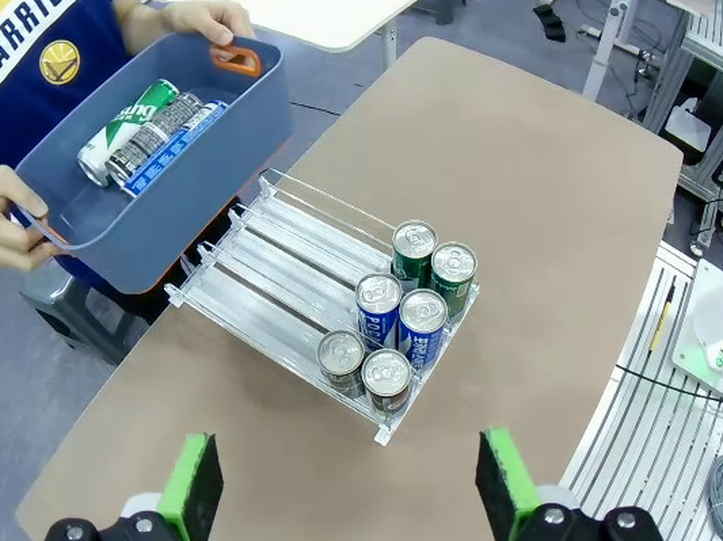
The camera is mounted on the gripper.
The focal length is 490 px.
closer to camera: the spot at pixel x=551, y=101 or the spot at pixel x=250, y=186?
The spot at pixel x=551, y=101.
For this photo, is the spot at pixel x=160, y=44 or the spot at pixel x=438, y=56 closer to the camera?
The spot at pixel x=160, y=44.
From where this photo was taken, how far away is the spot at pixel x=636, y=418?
27.5 inches.
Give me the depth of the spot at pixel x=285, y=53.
92.4 inches.
